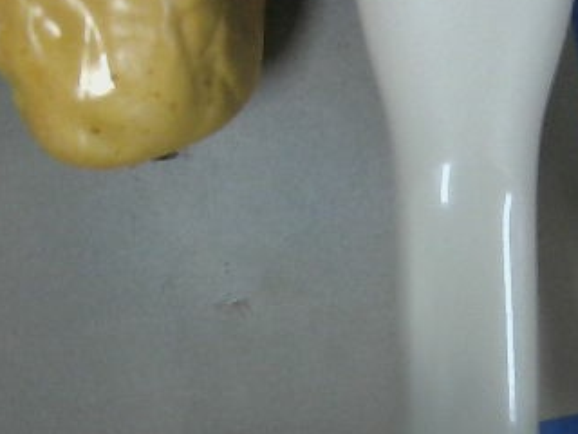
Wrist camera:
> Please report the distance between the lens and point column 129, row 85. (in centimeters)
That's 16.6 centimeters.
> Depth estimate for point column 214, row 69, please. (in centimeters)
I'd estimate 17.2 centimeters.
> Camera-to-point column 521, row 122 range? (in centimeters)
12.2 centimeters or so.
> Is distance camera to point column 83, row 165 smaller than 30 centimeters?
yes
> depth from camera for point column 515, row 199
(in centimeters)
Maybe 12.3 centimeters.
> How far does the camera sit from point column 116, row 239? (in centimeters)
23.3 centimeters.
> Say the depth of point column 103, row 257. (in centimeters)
It's about 23.6 centimeters away.
